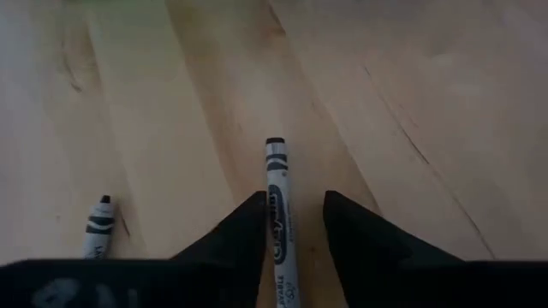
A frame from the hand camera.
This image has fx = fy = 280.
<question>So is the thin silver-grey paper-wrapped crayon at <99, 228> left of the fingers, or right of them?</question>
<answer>Left</answer>
